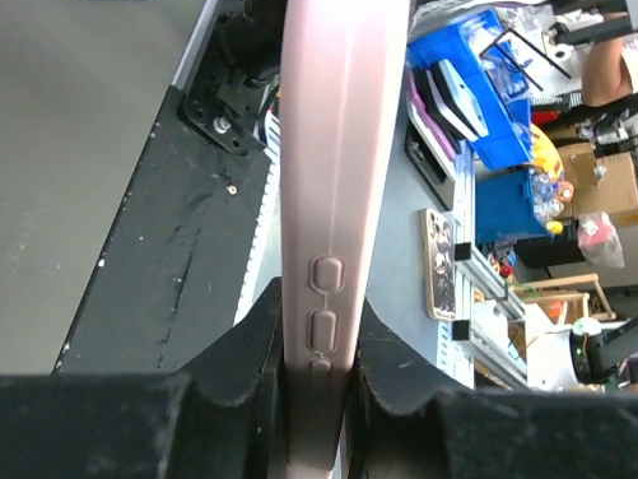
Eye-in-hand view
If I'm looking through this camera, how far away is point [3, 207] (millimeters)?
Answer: 265 mm
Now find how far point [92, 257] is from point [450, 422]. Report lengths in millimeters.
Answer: 306 mm
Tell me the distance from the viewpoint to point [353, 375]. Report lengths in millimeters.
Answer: 79 mm
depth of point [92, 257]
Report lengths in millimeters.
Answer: 302 mm
